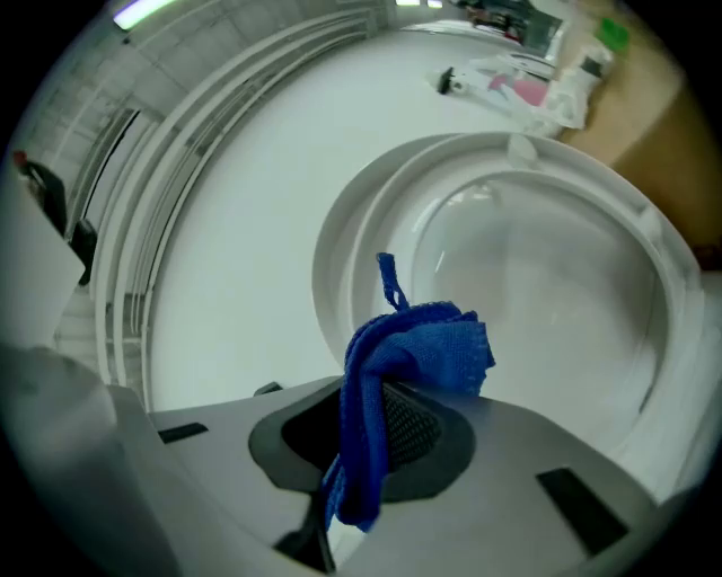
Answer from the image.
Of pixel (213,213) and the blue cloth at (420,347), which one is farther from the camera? pixel (213,213)
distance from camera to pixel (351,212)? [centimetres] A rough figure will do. 24
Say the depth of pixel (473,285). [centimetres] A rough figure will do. 19
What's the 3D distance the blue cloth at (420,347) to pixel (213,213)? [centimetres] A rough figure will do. 131
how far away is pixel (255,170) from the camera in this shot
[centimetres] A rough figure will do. 75
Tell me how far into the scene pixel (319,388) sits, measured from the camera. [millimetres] 84
